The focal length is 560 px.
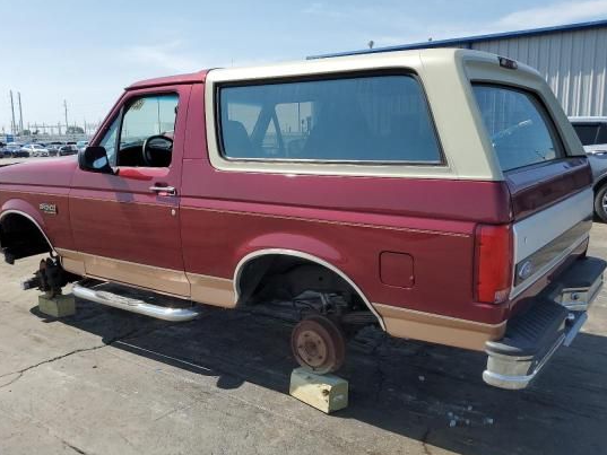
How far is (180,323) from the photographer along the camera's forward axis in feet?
16.7

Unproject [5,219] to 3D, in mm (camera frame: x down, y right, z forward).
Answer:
(-74, -2815, 5279)

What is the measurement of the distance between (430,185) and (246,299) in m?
1.56

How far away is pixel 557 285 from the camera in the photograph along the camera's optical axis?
348 centimetres

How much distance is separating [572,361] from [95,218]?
3819mm

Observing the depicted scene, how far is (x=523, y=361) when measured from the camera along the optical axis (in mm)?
2660

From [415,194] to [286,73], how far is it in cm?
121

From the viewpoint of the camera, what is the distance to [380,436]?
324cm

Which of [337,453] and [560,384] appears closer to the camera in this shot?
[337,453]

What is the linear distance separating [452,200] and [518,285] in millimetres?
537

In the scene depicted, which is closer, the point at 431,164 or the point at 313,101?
the point at 431,164

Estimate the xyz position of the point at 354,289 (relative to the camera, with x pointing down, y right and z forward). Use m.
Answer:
(0.35, 0.29, 3.19)

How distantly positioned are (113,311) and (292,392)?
2.58 metres

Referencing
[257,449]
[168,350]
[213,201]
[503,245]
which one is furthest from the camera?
[168,350]

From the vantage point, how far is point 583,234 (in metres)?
4.00

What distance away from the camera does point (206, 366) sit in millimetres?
4185

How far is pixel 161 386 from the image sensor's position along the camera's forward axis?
12.6 ft

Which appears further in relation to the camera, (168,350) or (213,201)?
(168,350)

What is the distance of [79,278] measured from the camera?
561 cm

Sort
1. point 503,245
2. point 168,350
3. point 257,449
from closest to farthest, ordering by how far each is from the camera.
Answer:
point 503,245
point 257,449
point 168,350

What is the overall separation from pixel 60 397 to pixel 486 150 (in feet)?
10.0

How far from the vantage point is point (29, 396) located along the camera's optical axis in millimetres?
3706

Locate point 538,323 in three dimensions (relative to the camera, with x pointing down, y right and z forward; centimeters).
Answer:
(51, 124, 296)
